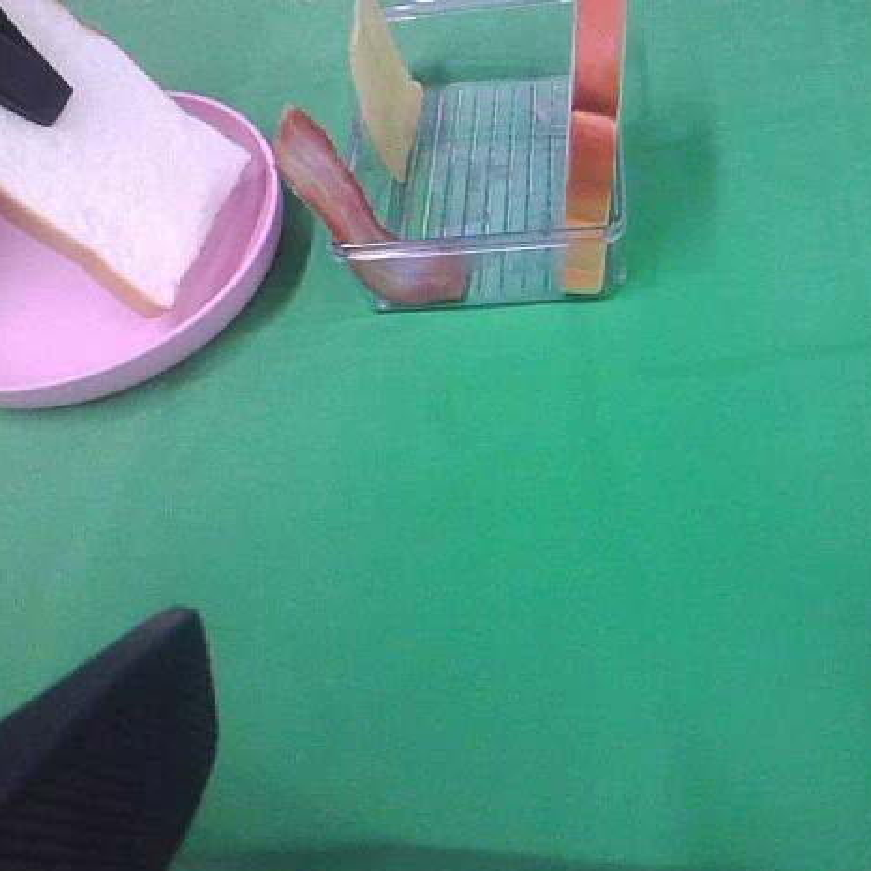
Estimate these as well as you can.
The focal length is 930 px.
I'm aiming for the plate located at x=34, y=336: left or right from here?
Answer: left
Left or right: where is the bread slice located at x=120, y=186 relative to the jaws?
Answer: left
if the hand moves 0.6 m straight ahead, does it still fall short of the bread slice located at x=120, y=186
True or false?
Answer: false
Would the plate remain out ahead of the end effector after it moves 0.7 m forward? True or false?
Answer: false
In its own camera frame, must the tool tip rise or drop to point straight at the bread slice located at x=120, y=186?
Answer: up
